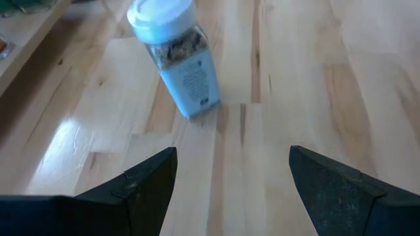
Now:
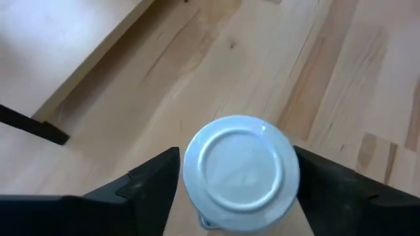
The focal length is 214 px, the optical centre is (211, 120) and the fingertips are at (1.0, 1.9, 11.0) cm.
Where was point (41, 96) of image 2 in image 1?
out of view
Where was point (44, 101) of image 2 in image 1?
out of view
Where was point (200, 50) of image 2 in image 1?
[75, 97]
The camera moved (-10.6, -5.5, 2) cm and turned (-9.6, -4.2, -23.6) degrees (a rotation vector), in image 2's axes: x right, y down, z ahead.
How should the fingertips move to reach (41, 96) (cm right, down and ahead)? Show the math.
Same point in image 1: out of view, so can't triangulate
Estimated depth ≈ 17.3 cm
Right of the camera ≈ -14.0 cm
Down from the camera ≈ -2.0 cm
From the fingertips = (right, down, depth) - fingertips = (-14.0, -2.0, 17.3) - (1.0, 1.9, 11.0) = (-15.0, -3.9, 6.3) cm
Between the fingers? no
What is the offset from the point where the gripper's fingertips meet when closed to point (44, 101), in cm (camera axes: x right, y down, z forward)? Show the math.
Same point in image 1: out of view, so can't triangulate
Estimated depth ≈ 17.1 cm
Right of the camera ≈ -13.6 cm
Down from the camera ≈ -1.5 cm
From the fingertips = (right, down, depth) - fingertips = (-13.6, -1.5, 17.1) - (1.0, 1.9, 11.0) = (-14.6, -3.4, 6.1) cm
Between the fingers? no
